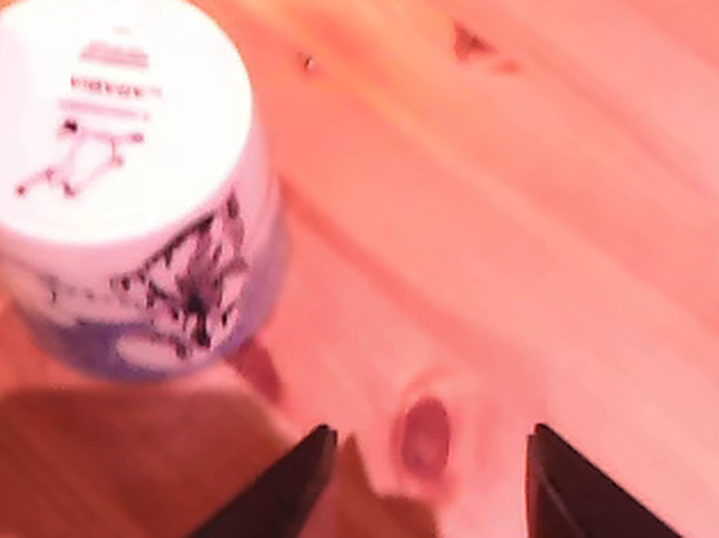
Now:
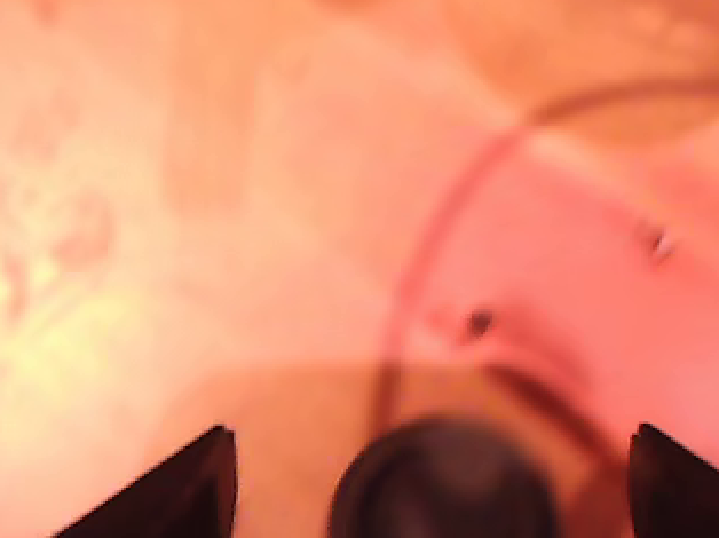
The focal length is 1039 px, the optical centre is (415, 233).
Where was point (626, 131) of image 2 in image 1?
out of view
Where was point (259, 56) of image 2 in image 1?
out of view
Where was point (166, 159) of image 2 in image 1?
out of view
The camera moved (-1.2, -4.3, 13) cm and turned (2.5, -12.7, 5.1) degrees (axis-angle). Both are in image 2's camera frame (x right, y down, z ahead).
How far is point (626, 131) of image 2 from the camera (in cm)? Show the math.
Same point in image 1: out of view, so can't triangulate
Depth by eye ≈ 22.5 cm
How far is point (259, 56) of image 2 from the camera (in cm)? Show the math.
Same point in image 1: out of view, so can't triangulate
Depth by eye ≈ 25.0 cm
